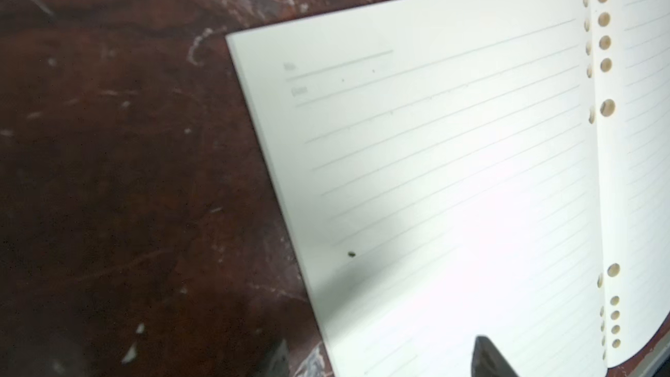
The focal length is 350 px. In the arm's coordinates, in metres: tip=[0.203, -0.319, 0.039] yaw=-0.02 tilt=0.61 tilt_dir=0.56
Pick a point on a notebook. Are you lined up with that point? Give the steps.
Notebook: at (491, 126)
Where the gripper would land if it went straight down: (341, 305)
Error right in the image ≈ 0.065 m
Error up in the image ≈ 0.053 m
Image right, in the arm's axes = (cos(yaw), sin(yaw)) = (cos(-0.02), sin(-0.02)) = (1.000, -0.020)
Image up, in the arm's axes = (-sin(yaw), cos(yaw)) = (0.020, 1.000)
Move = error right * image right + error up * image up = 0.065 * (1.000, -0.020) + 0.053 * (0.020, 1.000) = (0.066, 0.052) m
New position = tip + move = (0.203, -0.319) + (0.066, 0.052) = (0.269, -0.267) m
Length of the move = sqrt(0.066^2 + 0.052^2) = 0.084 m
Lined up (within 0.02 m)? 0.084 >= 0.02, so no
